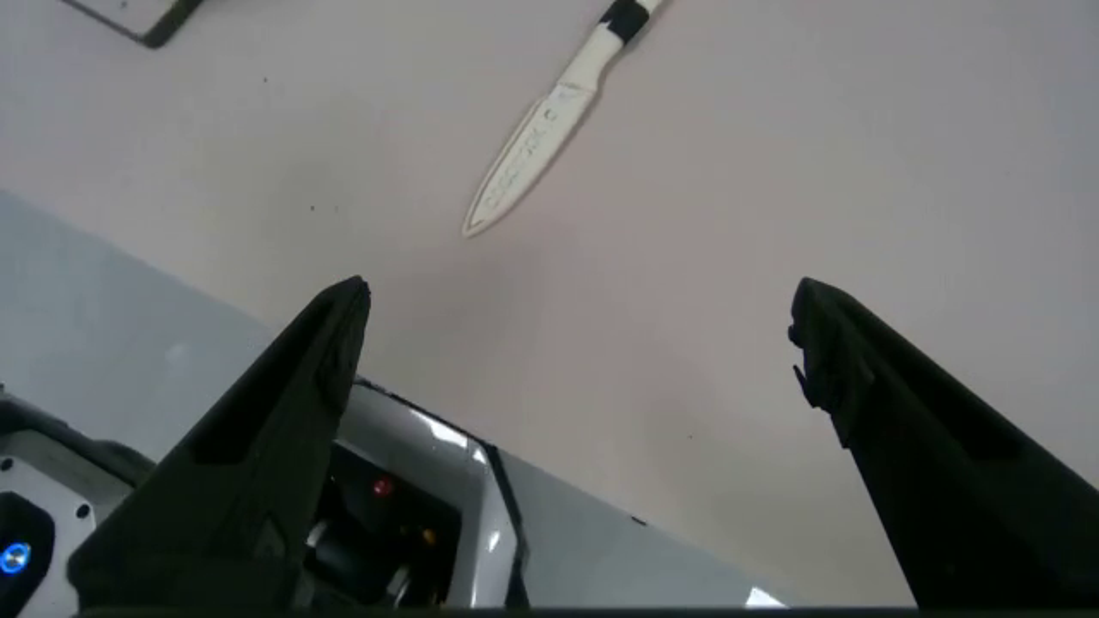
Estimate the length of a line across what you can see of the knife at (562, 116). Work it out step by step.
Real size ≈ 2.8 cm
Edge pixels: (539, 99), (577, 127)
Apparent size = √((577 - 539)² + (127 - 99)²) = 47 px
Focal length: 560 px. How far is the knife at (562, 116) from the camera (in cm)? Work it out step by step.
Distance from the camera = focal length × real size / apparent size = 560 × 2.8 / 47 = 33.4 cm
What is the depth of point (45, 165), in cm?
36.3
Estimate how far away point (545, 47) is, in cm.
33.3
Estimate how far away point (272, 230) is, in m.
0.33
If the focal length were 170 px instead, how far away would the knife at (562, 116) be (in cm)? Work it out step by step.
Distance from the camera = focal length × real size / apparent size = 170 × 2.8 / 47 = 10.1 cm
